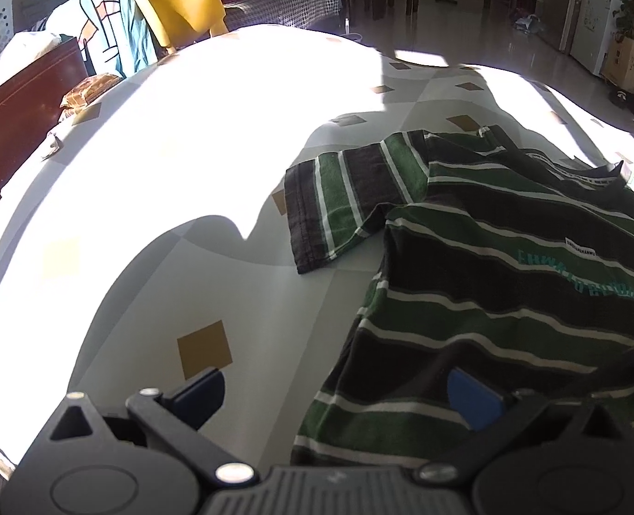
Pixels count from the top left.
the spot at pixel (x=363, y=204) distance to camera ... 31.5cm
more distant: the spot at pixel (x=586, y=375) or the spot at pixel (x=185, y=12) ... The spot at pixel (x=185, y=12)
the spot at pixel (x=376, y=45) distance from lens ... 163.0cm
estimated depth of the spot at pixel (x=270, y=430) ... 21.1cm
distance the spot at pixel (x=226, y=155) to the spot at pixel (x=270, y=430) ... 33.7cm
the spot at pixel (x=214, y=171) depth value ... 40.1cm
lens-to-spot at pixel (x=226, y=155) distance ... 42.3cm
